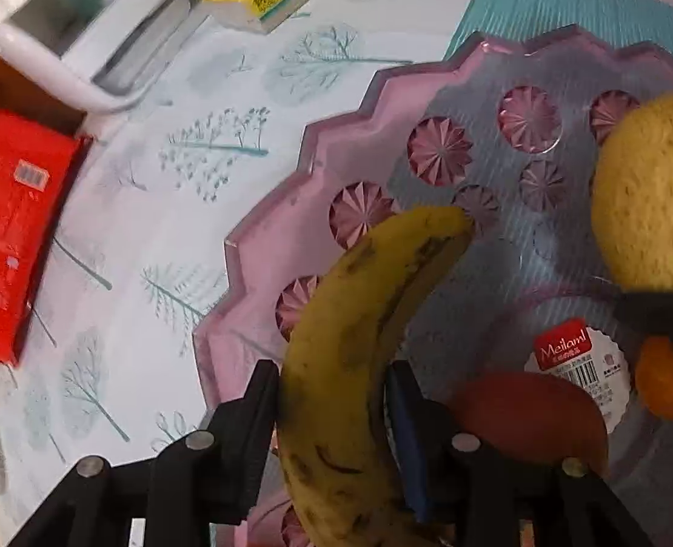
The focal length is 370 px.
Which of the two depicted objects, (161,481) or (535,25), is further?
(535,25)

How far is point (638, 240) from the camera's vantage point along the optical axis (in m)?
0.078

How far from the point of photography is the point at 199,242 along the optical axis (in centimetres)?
24.2

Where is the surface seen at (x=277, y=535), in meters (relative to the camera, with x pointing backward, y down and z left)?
(-0.106, 0.092, 0.020)

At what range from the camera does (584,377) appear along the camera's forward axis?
0.423 ft

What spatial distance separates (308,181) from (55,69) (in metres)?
0.355

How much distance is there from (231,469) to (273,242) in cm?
8.5

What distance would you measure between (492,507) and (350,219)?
11.5cm

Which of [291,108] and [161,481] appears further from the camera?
[291,108]

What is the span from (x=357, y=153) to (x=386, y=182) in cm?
1.7

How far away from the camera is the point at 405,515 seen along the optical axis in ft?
0.296

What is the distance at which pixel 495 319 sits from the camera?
0.499 feet

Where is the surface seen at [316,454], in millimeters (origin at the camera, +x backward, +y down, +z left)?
(-95, 50, 5)

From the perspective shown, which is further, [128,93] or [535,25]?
[128,93]

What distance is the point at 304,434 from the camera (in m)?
0.098

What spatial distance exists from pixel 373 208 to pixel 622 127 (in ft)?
0.327

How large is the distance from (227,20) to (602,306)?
410 mm

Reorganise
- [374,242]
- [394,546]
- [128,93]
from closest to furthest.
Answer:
[394,546]
[374,242]
[128,93]

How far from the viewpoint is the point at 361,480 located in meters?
0.092

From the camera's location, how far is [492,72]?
0.127 meters

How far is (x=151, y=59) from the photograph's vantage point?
349mm

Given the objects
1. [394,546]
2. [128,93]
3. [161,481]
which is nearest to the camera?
[161,481]

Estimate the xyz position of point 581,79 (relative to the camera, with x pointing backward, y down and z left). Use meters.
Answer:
(-0.115, -0.081, -0.103)
